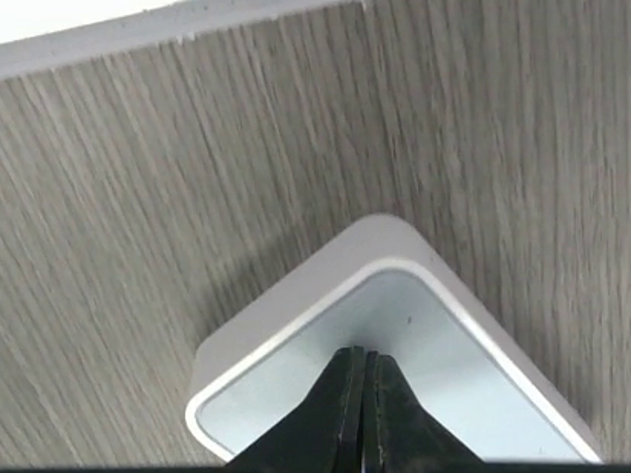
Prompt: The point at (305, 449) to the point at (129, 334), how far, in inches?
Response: 3.7

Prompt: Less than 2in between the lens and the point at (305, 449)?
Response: No

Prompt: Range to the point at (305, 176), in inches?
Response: 6.0

